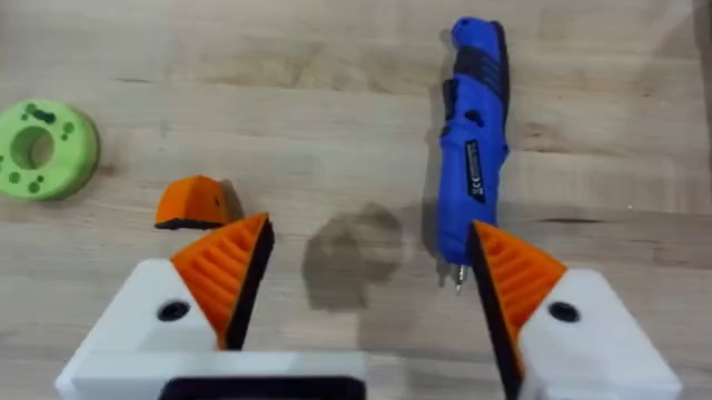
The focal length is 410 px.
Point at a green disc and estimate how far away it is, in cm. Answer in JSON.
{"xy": [48, 137], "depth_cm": 36.4}
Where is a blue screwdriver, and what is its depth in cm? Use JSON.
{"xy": [475, 92], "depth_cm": 32.6}
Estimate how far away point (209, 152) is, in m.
0.36
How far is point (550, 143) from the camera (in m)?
0.36
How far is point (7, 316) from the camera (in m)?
0.35
